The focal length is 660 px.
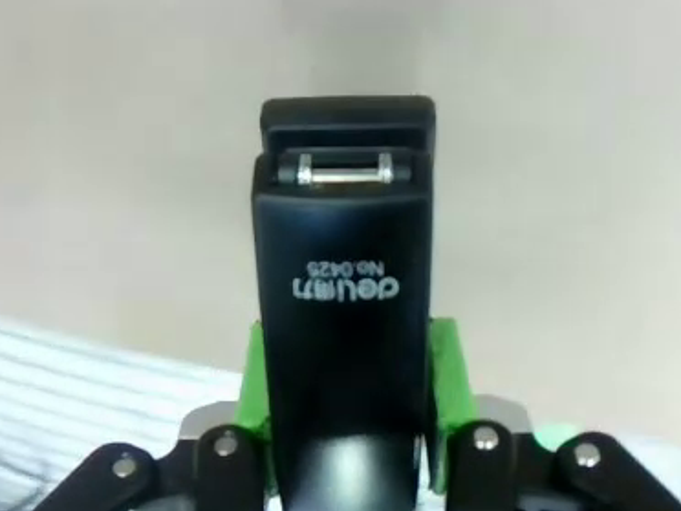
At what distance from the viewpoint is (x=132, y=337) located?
28.8 cm

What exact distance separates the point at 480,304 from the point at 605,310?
0.194 feet

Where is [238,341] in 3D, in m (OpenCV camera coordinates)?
(-0.045, 0.038, 0.288)

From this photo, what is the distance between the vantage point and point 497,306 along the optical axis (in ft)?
0.906

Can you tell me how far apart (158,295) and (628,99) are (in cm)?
20.2

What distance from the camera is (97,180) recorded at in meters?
0.237

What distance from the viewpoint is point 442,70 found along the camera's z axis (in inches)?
8.31

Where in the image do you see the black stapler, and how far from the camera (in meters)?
(345,240), 0.100 meters

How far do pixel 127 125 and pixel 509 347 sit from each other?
0.618ft

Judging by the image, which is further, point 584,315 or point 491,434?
point 584,315

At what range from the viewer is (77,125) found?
223 millimetres

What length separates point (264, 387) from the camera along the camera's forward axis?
0.123 m

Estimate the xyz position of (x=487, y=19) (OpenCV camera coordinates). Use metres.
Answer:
(0.048, -0.076, 0.200)

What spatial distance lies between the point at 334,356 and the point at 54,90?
164 millimetres

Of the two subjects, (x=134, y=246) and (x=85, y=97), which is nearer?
(x=85, y=97)

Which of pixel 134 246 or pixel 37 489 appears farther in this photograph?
pixel 37 489

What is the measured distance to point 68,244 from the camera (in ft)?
0.840

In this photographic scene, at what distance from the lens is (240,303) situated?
27.3 centimetres
